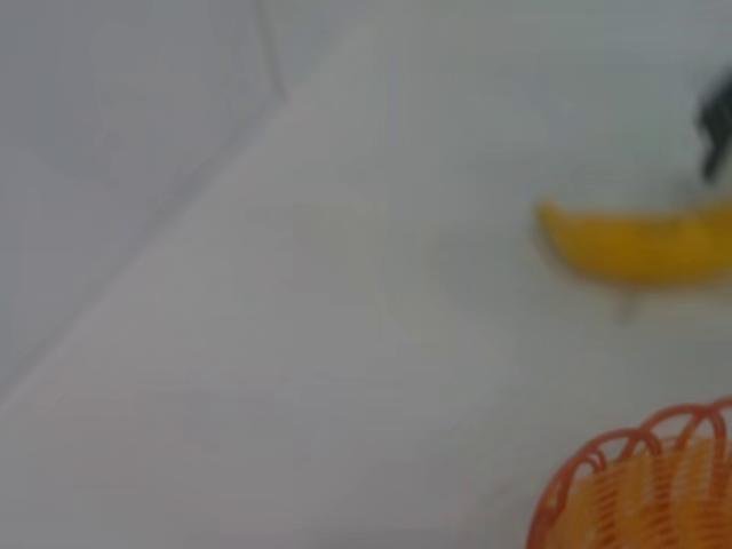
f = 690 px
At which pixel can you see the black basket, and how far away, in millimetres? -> This image doesn't seem to have a black basket in it.
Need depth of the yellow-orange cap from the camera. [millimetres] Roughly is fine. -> There isn't a yellow-orange cap in this view.
